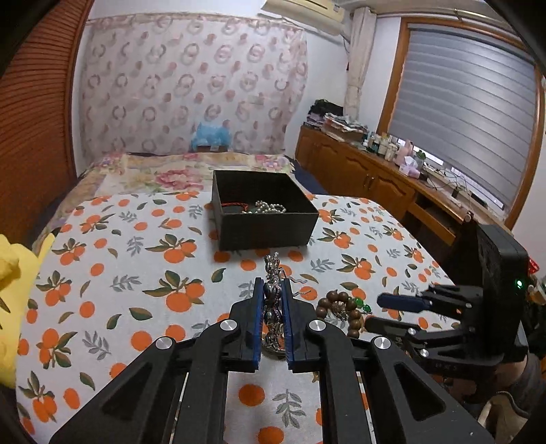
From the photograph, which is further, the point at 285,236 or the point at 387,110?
the point at 387,110

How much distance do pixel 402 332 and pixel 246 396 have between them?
0.472ft

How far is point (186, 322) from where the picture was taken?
17.5 centimetres

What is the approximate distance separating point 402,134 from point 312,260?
1.959 metres

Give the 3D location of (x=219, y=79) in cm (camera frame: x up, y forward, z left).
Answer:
(145.5, 156.7, 50.5)

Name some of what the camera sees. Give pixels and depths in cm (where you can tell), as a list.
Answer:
- yellow cloth (13, 273)
- open square black box (262, 229): 25.7 cm
- red cord (235, 205)

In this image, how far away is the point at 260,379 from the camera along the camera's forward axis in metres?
0.147

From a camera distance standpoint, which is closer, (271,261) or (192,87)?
(271,261)

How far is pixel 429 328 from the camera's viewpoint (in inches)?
8.30

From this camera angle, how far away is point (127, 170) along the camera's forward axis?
0.983 m

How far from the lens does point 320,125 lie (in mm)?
1946

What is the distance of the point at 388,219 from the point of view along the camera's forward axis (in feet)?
1.464

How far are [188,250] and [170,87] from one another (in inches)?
77.74

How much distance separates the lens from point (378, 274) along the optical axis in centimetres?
28.5

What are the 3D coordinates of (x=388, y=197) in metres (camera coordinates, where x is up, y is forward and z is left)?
(0.249, 1.306, -0.817)

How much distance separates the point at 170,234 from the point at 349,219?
0.324m

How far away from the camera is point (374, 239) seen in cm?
36.0

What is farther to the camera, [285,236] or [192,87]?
[192,87]
